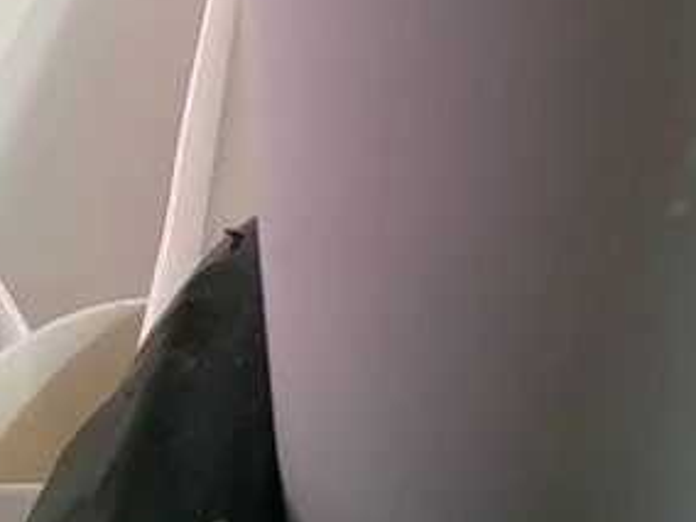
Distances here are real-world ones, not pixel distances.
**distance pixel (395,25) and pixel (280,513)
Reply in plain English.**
The distance is about 3.1 centimeters.

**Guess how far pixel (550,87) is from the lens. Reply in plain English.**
I'd estimate 5.3 centimeters.

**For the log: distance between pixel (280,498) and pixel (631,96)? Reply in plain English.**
Around 3.3 centimeters, point to point.

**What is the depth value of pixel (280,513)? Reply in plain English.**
Roughly 6.5 centimeters from the viewpoint.

